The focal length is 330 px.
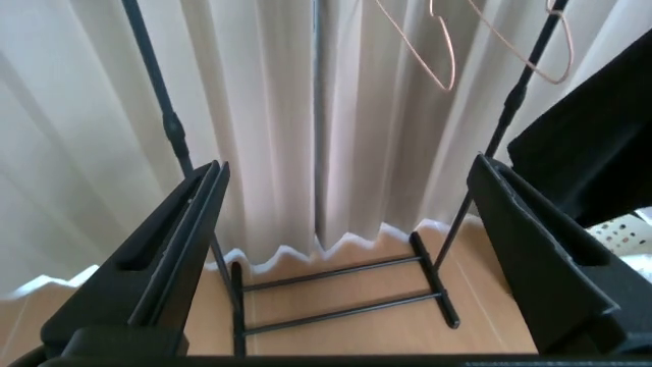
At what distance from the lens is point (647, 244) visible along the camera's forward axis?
1100 millimetres

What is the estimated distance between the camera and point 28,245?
1.087 meters

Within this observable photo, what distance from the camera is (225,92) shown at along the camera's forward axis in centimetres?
77.9

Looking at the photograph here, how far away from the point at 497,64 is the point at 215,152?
0.855 meters

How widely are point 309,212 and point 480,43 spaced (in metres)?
0.715

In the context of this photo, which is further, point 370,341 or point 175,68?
point 370,341

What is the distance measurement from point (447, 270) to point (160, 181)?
44.15 inches

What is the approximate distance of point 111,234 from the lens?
1.124m

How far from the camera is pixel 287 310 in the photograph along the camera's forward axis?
1229 mm

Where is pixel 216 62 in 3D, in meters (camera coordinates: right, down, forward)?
(-0.234, -0.267, 0.728)

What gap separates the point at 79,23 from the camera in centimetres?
64.5

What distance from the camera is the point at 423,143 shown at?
1.107m

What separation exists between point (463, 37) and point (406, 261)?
0.878 m

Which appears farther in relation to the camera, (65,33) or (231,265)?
(231,265)

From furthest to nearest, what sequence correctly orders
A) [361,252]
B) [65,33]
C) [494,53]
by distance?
[361,252], [494,53], [65,33]

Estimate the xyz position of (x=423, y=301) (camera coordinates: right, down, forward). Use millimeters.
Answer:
(385, 449, 1262)

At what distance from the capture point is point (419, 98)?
100.2 centimetres

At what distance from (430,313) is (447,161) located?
57.3cm

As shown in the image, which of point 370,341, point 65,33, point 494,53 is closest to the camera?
point 65,33

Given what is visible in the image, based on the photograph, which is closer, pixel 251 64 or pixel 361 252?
pixel 251 64

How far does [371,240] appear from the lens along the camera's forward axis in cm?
141.0

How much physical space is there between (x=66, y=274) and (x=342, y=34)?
132.6 centimetres

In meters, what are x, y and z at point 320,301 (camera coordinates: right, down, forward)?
(-0.008, 0.445, 1.256)
